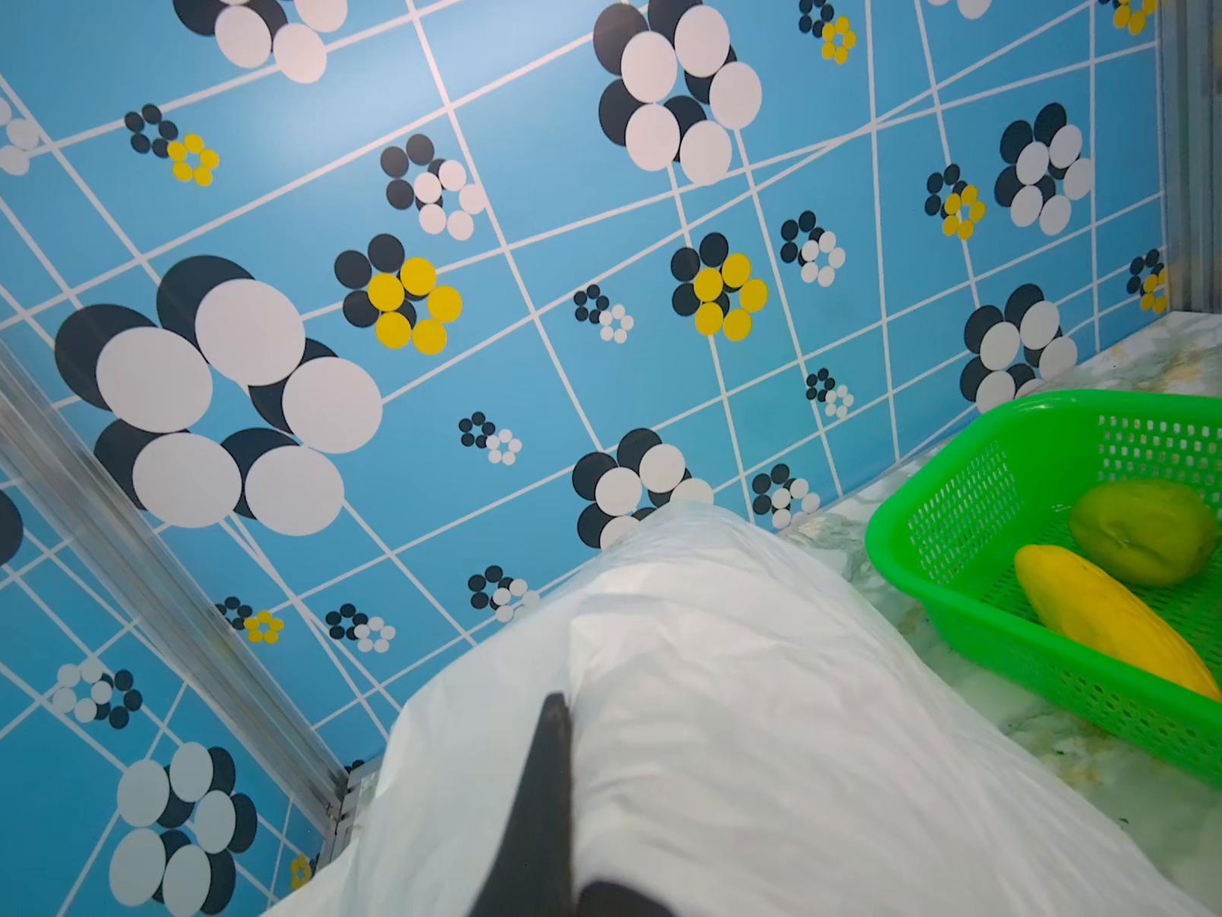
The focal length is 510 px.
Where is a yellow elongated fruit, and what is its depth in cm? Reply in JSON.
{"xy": [1083, 603], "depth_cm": 34.5}
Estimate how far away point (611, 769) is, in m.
0.086
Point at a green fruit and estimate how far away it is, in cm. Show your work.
Position in the image: (1144, 526)
Opposite edges: (1146, 481), (1146, 585)
Span in the image = 585 - 481 = 104 px
Physical span ~ 7.1 cm
Depth = focal length * physical span / span in the image = 510 * 7.1 / 104 = 34.8 cm
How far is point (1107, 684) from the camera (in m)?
0.280
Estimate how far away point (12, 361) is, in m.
0.441
